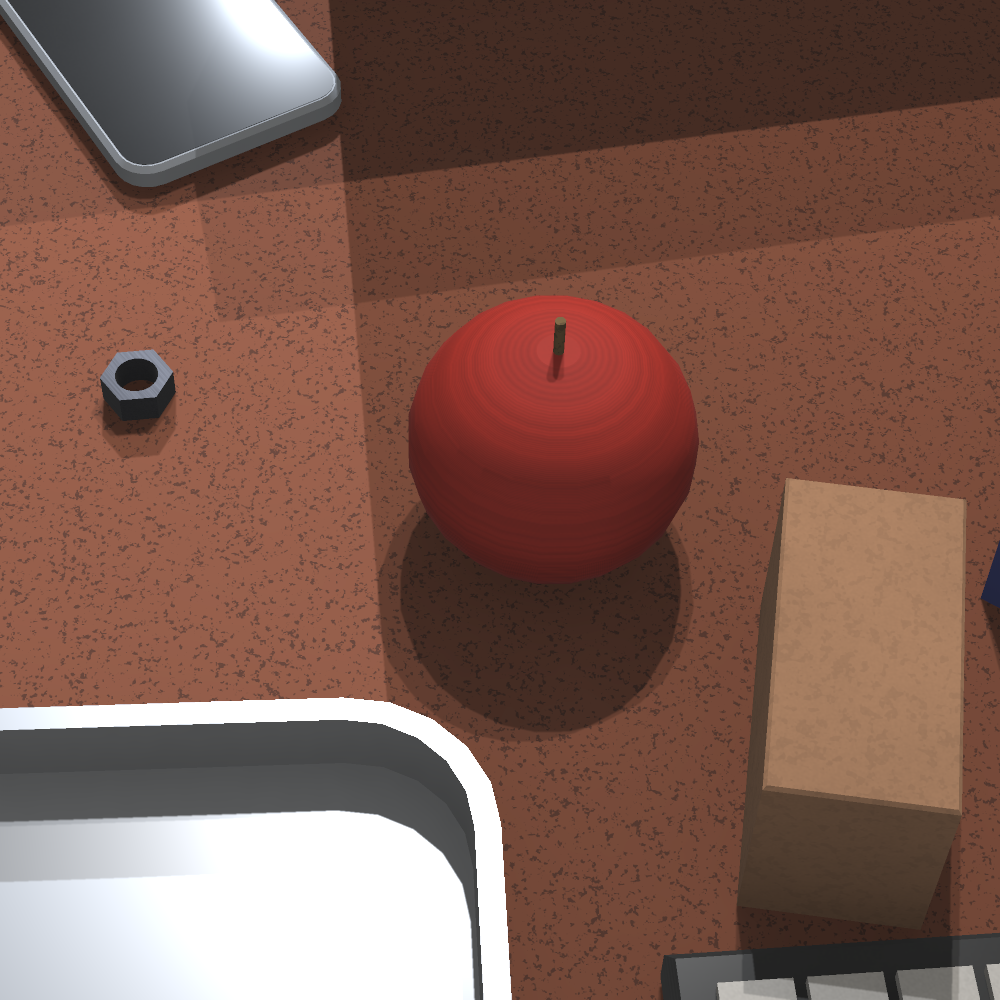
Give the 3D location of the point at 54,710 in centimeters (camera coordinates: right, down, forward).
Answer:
(-9.8, 4.7, 51.3)

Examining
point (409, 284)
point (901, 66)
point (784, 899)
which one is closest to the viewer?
point (784, 899)

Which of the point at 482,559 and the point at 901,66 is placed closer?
the point at 482,559

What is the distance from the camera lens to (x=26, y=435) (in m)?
0.588

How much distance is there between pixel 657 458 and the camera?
52.6 centimetres

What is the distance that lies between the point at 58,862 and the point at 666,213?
0.250 m

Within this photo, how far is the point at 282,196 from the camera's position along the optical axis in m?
0.642

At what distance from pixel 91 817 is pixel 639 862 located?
4.83 inches

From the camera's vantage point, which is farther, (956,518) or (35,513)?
(35,513)

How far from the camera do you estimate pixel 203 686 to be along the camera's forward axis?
544 millimetres

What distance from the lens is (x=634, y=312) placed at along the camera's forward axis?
0.619m

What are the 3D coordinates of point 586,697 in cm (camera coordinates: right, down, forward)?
(2.0, 4.6, 54.4)

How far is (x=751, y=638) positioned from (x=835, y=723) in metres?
0.077

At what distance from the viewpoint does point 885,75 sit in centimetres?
67.8

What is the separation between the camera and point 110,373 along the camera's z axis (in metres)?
0.590

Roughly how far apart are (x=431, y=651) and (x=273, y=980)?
93mm

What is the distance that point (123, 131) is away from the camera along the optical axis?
0.644m
